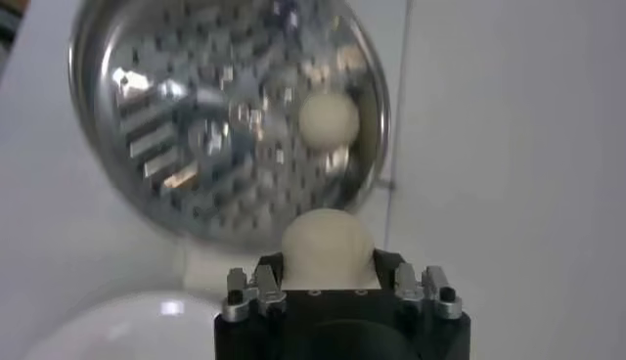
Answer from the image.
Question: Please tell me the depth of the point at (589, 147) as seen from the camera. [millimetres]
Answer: 368 mm

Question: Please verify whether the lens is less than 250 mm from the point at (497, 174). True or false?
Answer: False

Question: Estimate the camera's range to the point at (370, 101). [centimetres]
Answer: 38.1 cm

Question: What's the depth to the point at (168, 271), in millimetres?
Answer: 438 mm

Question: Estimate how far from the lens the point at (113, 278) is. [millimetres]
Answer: 409 mm

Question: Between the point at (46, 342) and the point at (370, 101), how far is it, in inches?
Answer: 18.3 in

